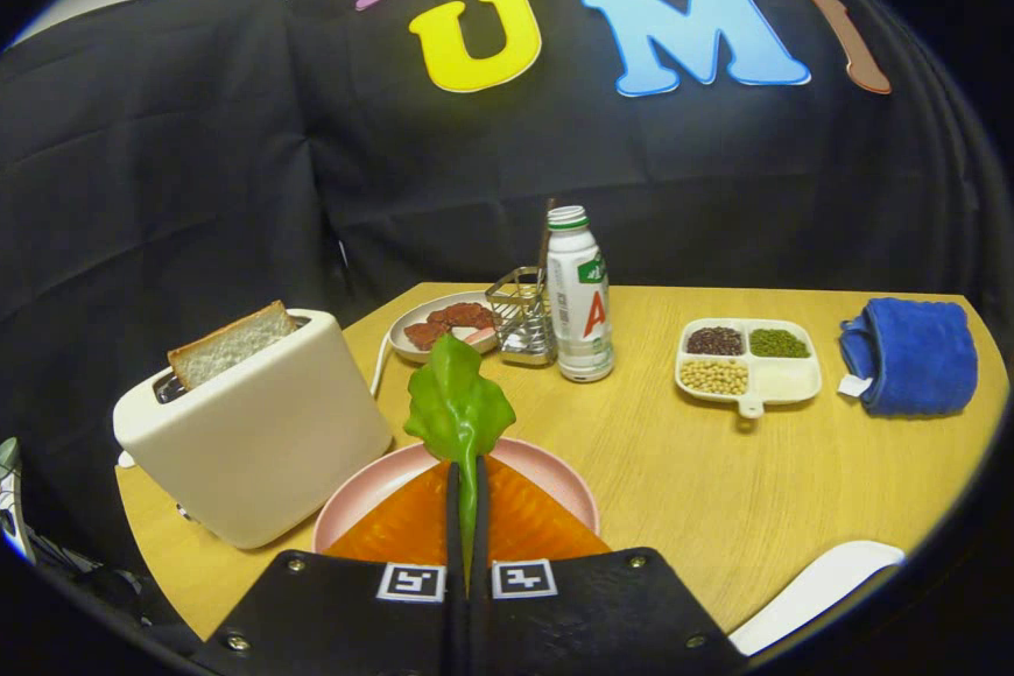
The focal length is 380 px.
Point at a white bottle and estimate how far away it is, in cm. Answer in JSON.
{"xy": [578, 296], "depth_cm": 34.8}
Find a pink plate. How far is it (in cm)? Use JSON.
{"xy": [554, 470], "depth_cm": 25.3}
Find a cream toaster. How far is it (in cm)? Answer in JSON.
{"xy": [261, 443], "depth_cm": 23.0}
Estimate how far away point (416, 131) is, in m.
0.759
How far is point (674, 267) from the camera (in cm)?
59.2
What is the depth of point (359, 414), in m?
0.309
